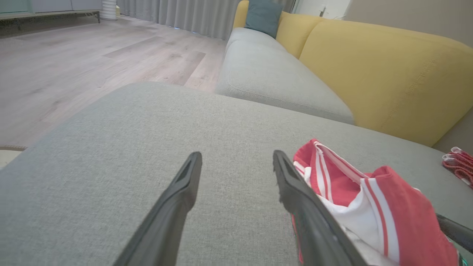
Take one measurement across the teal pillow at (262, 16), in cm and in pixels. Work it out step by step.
Physical size ≈ 43.9 cm
Edge pixels: (247, 13), (278, 20)
Apparent size = √((278 − 247)² + (20 − 13)²) = 32 px
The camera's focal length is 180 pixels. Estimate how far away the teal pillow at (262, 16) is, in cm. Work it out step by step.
Distance = focal length × physical size ÷ apparent size = 180 × 43.9 ÷ 32 = 246.9 cm
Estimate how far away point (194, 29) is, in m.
3.31
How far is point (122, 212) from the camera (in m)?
0.18
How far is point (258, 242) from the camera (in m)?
0.19
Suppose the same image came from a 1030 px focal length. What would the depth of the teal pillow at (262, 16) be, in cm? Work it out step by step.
Distance = focal length × physical size ÷ apparent size = 1030 × 43.9 ÷ 32 = 1413.0 cm
